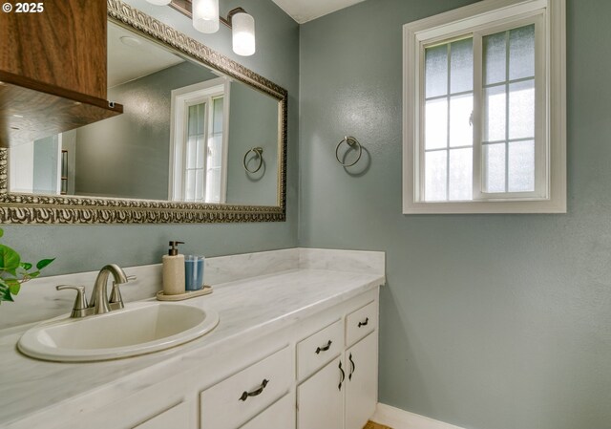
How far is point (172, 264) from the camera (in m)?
1.321
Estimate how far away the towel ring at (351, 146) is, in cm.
210.4
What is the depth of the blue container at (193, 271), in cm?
139.8
